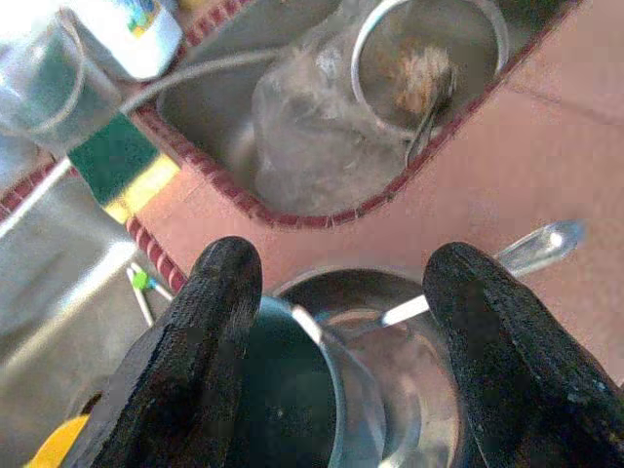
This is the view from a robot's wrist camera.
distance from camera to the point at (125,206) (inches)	12.9
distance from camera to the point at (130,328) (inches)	18.8
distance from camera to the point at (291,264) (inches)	10.1
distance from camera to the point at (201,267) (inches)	3.5
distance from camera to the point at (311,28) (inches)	19.9
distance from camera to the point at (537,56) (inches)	10.5
